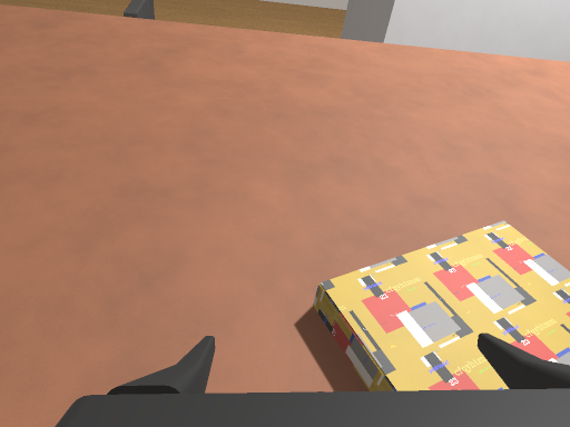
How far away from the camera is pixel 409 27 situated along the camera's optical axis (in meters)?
1.175

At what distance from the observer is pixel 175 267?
26.5 centimetres

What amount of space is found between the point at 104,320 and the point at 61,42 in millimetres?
443

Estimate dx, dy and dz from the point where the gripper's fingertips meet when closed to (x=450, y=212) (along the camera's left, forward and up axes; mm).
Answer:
(-115, 183, 52)

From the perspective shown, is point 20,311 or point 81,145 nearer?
point 20,311

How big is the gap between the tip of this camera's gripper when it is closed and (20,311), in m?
0.182

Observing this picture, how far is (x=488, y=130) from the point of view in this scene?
481mm

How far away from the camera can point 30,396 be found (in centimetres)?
19.4

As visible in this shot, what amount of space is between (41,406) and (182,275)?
0.323 feet

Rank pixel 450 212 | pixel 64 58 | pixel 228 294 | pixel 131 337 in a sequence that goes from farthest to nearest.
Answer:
1. pixel 64 58
2. pixel 450 212
3. pixel 228 294
4. pixel 131 337

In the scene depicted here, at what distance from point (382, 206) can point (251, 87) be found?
0.240m

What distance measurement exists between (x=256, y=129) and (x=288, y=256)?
17.6 cm

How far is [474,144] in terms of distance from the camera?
451 mm

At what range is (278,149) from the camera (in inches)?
15.39

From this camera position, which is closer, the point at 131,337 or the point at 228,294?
the point at 131,337

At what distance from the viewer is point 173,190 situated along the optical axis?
32.4 cm

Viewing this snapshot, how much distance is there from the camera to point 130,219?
29.3 cm

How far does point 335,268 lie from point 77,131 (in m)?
0.264

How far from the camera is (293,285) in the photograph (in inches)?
10.47

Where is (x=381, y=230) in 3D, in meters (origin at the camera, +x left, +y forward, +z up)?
(-0.075, 0.319, -0.013)

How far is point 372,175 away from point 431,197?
5.5 cm

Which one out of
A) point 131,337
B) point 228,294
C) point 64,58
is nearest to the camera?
point 131,337

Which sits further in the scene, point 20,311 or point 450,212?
point 450,212

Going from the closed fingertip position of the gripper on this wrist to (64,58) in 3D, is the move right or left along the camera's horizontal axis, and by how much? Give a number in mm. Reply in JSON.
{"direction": "left", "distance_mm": 287}

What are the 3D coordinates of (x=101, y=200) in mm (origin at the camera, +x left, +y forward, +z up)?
(136, 305, 9)

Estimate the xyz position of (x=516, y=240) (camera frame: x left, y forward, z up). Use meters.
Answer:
(-0.166, 0.295, -0.020)
